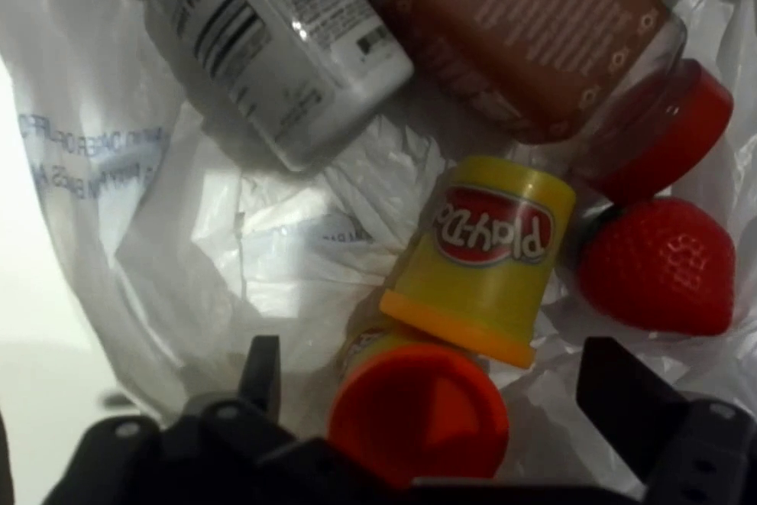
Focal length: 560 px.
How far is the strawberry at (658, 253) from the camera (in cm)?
17.7
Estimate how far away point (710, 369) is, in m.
0.194
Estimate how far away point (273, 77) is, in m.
0.143
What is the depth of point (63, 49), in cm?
15.1
